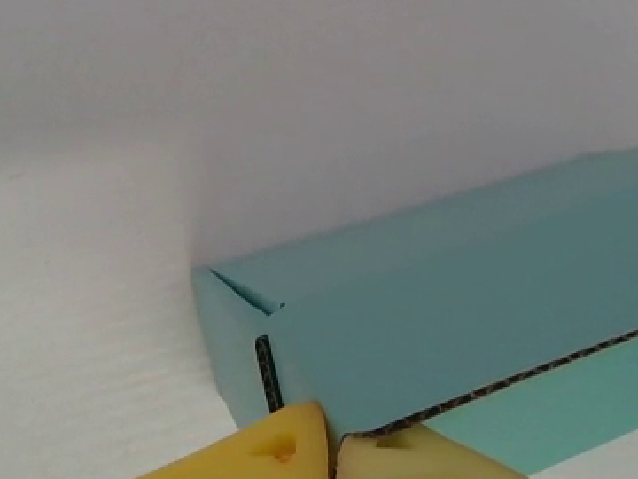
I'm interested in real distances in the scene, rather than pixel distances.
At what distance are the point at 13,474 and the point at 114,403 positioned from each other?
32 mm

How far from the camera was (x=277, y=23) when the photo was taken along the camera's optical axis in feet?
0.713

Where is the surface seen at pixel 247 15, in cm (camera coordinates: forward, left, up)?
(21.5, 2.3, 7.1)

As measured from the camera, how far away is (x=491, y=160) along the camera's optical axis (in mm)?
239

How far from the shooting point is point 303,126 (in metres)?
0.220

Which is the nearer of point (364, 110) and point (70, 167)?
point (70, 167)

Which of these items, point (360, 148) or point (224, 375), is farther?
point (360, 148)

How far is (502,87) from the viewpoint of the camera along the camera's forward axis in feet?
0.785

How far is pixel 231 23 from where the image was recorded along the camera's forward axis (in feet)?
0.700

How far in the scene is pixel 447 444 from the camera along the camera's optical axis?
0.080 meters

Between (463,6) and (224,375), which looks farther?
(463,6)

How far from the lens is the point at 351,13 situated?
0.224m

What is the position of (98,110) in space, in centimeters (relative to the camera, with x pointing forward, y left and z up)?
(20.3, 6.5, 3.8)

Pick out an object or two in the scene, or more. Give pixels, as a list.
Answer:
- box (559, 275)

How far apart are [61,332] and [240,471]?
0.143 m

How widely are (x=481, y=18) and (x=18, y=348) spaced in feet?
0.596

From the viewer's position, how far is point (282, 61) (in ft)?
0.715

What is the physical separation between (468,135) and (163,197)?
0.104 meters
